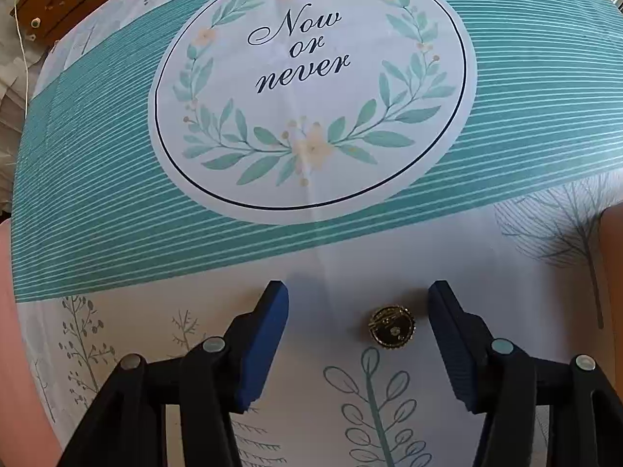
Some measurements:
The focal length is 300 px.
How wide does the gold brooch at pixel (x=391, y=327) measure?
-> 2.0 centimetres
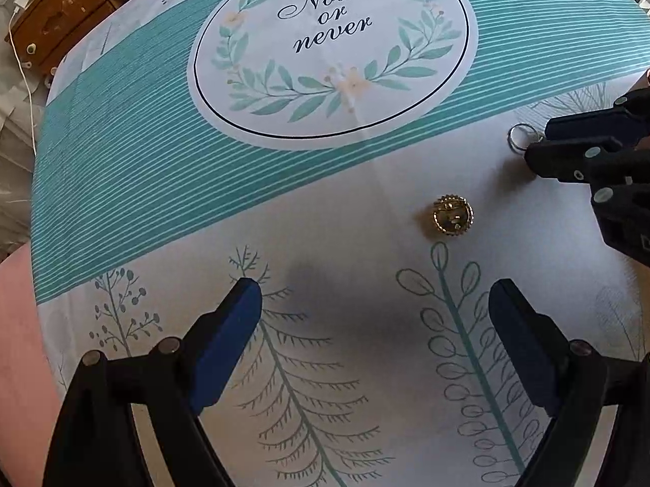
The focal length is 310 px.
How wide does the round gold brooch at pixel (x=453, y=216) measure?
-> 1.9 centimetres
